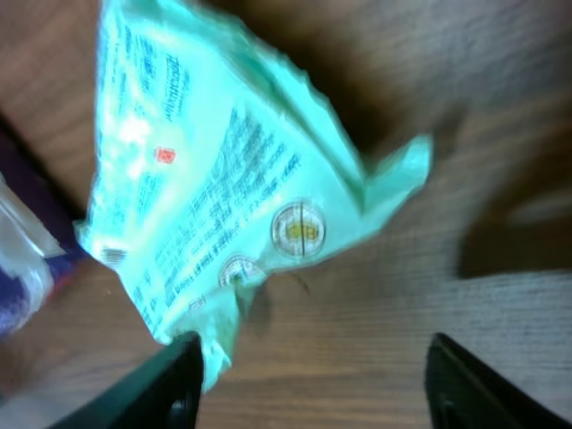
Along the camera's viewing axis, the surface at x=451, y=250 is 10.2 cm out.
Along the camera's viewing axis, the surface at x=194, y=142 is 8.8 cm out.
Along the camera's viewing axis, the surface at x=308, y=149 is 7.5 cm out.
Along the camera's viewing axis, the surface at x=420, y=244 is 10.6 cm out.
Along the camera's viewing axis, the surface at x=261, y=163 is 8.0 cm out.
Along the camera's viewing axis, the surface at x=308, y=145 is 7.4 cm out.
